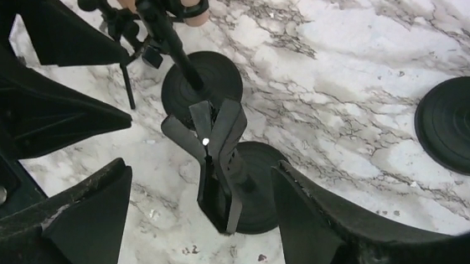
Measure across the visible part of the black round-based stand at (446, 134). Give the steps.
Actual size ≈ 9.9 cm
Edges: (446, 80), (446, 168)
Size in pixels = 168 - 80 = 88 px
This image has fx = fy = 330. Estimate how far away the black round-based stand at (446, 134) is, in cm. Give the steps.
Distance from the camera = focal length * actual size / size in pixels = 330 * 9.9 / 88 = 37.1 cm
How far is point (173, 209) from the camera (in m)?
0.412
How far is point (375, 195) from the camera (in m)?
0.364
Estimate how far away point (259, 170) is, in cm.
38.7
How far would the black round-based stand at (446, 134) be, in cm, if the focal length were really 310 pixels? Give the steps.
Distance from the camera = focal length * actual size / size in pixels = 310 * 9.9 / 88 = 34.9 cm
